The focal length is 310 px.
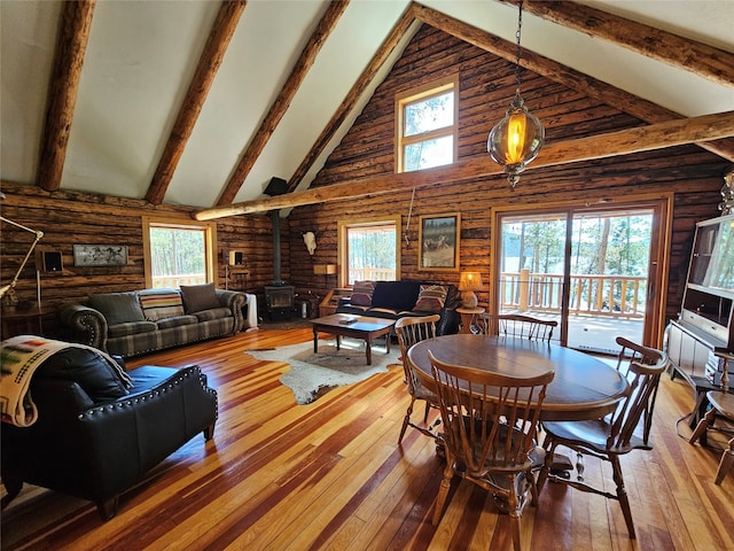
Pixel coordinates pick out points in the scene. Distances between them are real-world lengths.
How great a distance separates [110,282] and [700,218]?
824 cm

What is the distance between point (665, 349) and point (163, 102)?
6953mm

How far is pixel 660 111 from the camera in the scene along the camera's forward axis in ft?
11.6

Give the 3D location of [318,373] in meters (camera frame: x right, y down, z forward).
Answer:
(-0.56, 1.13, 3.57)

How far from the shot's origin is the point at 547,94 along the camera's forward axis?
4.35 metres

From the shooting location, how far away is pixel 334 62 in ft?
16.1

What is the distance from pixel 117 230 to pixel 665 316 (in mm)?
8011

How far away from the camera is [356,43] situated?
477 centimetres

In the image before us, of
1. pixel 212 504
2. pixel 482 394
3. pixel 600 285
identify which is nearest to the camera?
pixel 482 394

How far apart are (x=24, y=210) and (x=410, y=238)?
5.72 metres

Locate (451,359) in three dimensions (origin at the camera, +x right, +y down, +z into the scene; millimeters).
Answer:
(526, 526, 1933)

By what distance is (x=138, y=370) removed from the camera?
2463mm

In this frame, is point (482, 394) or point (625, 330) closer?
point (482, 394)

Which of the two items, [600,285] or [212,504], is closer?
[212,504]

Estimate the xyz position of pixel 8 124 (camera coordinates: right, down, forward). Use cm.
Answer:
(-408, -172, 353)

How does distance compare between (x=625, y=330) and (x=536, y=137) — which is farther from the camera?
(x=625, y=330)

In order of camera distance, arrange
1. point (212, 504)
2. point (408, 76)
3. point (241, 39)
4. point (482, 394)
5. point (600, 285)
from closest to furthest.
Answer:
point (482, 394) → point (212, 504) → point (241, 39) → point (600, 285) → point (408, 76)

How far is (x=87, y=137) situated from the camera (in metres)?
4.07

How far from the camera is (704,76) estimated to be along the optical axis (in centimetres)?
231

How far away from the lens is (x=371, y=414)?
2.68 metres

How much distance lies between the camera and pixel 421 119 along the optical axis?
5.57 metres

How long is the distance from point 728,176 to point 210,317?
650 cm

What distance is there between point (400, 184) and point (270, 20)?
261 cm
